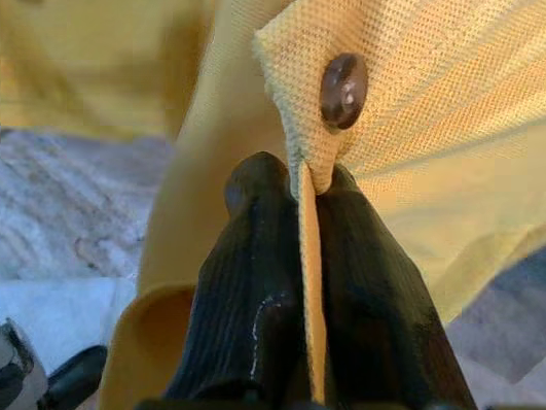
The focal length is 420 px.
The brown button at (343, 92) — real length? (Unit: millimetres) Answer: about 12 millimetres
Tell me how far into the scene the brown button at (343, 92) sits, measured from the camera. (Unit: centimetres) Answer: about 6.4 centimetres
